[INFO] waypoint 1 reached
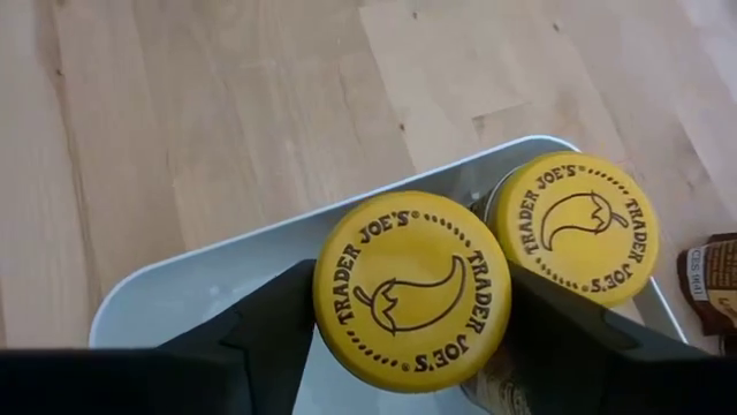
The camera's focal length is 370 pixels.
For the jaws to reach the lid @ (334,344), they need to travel 0.019 m to the left, 0.002 m down and 0.027 m back.
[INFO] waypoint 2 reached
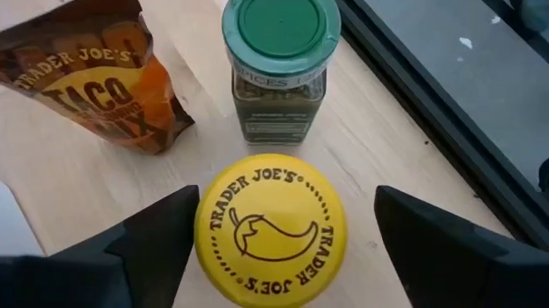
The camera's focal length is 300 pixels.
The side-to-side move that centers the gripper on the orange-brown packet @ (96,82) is 0.081 m to the left.
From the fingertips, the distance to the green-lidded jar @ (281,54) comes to 0.052 m.
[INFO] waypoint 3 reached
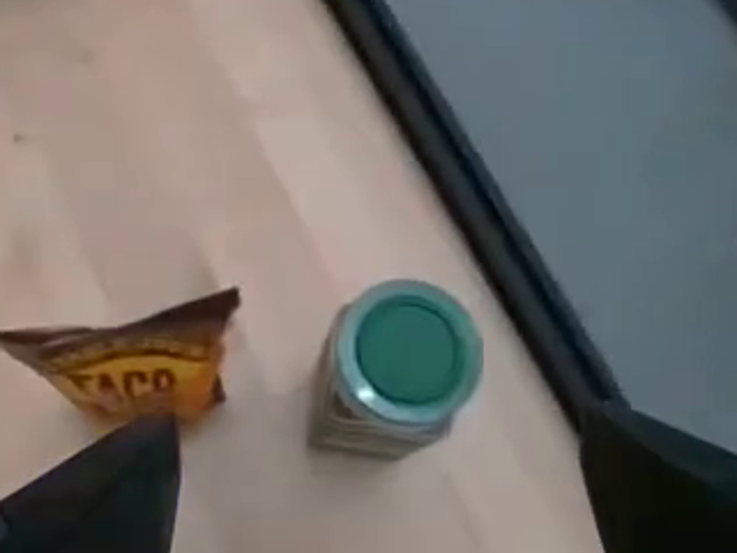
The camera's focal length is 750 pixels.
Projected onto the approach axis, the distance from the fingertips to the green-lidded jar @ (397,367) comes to 0.105 m.
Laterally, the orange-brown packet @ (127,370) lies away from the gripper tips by 0.065 m to the left.
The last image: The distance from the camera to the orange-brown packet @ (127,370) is 0.229 m.
